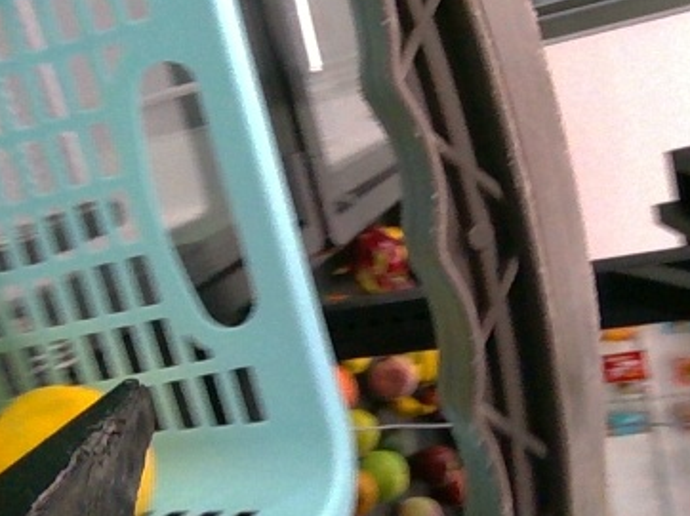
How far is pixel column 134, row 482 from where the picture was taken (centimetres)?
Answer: The camera sees pixel column 134, row 482 at a depth of 9.7 centimeters.
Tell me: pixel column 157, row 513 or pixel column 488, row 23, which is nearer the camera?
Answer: When pixel column 157, row 513 and pixel column 488, row 23 are compared by distance to the camera, the closer is pixel column 488, row 23.
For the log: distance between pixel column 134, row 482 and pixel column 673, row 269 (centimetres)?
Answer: A string stretched from pixel column 134, row 482 to pixel column 673, row 269 would measure 63.9 centimeters.
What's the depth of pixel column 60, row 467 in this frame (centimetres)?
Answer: The image puts pixel column 60, row 467 at a depth of 8.0 centimeters.
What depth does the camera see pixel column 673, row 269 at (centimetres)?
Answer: Seen from the camera, pixel column 673, row 269 lies at a depth of 65.2 centimeters.
